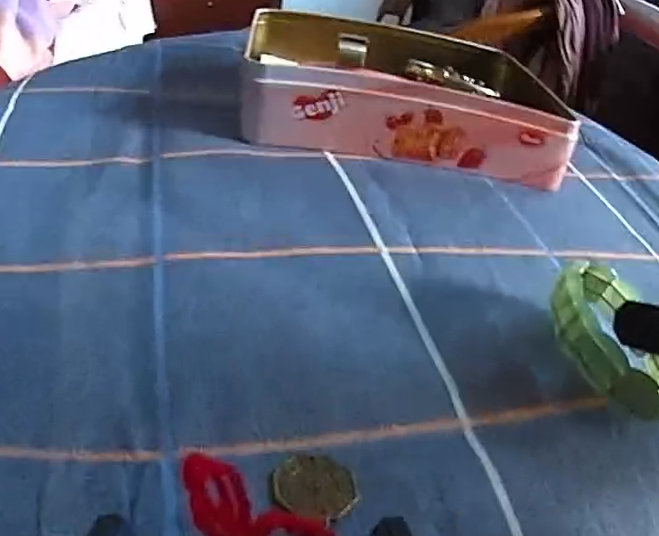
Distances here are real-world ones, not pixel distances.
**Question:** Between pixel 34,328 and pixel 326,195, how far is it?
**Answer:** The direct distance between pixel 326,195 and pixel 34,328 works out to 148 millimeters.

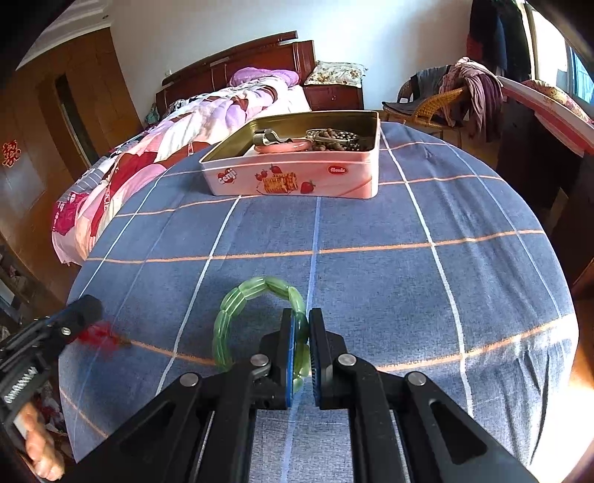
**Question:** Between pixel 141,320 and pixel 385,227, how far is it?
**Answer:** The direct distance between pixel 385,227 and pixel 141,320 works out to 222 millimeters.

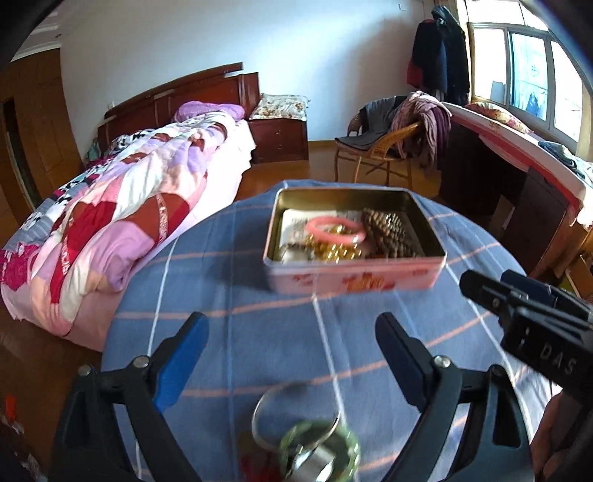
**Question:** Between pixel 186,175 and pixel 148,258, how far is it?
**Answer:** The direct distance between pixel 148,258 and pixel 186,175 works out to 348 millimeters.

